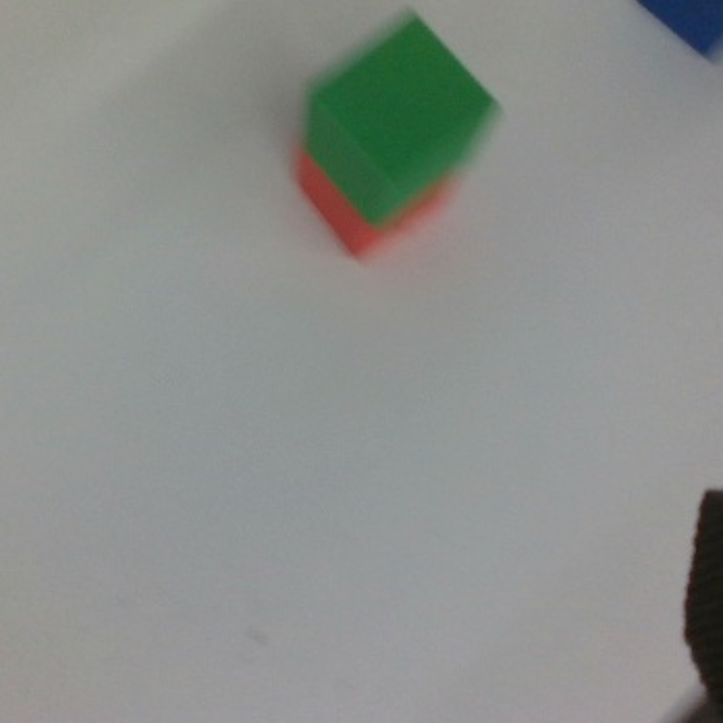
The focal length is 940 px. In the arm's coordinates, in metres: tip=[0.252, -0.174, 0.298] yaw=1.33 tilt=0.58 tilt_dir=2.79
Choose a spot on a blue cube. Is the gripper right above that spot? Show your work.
Blue cube: pixel (703, 5)
Where the gripper would land: (253, 568)
Offset right in the image ≈ 0.213 m
Offset up in the image ≈ 0.251 m
Image right, in the arm's axes = (cos(yaw), sin(yaw)) = (cos(1.33), sin(1.33)) = (0.238, 0.971)
Image up, in the arm's axes = (-sin(yaw), cos(yaw)) = (-0.971, 0.238)
Move = offset right · image right + offset up · image up = 0.213 · (0.238, 0.971) + 0.251 · (-0.971, 0.238) = (-0.193, 0.267) m
New position = tip + move = (0.252, -0.174) + (-0.193, 0.267) = (0.059, 0.093) m
Length of the move = √((-0.193)² + 0.267²) = 0.329 m
Lined up (within 0.02 m)? 0.329 ≥ 0.02, so no
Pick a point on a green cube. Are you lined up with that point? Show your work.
Green cube: pixel (402, 109)
Where the gripper would land: (253, 568)
Offset right in the image ≈ 0.055 m
Offset up in the image ≈ 0.165 m
Image right, in the arm's axes = (cos(yaw), sin(yaw)) = (cos(1.33), sin(1.33)) = (0.238, 0.971)
Image up, in the arm's axes = (-sin(yaw), cos(yaw)) = (-0.971, 0.238)
Move = offset right · image right + offset up · image up = 0.055 · (0.238, 0.971) + 0.165 · (-0.971, 0.238) = (-0.147, 0.093) m
New position = tip + move = (0.252, -0.174) + (-0.147, 0.093) = (0.105, -0.081) m
Length of the move = √((-0.147)² + 0.093²) = 0.174 m
Lined up (within 0.02 m)? 0.174 ≥ 0.02, so no
